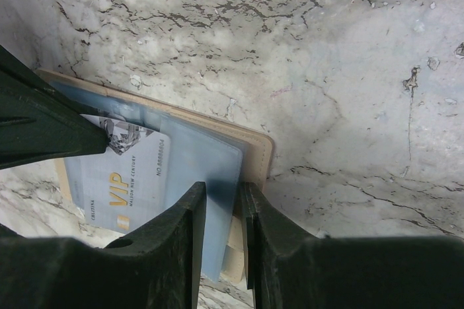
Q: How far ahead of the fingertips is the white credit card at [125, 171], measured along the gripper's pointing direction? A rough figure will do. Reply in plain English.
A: In the gripper's forward direction, the gap from the tips to the white credit card at [125, 171] measures 2 centimeters.
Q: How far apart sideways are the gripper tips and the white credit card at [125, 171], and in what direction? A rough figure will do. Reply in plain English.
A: The sideways correction needed to align the end effector with the white credit card at [125, 171] is 6 centimeters left.
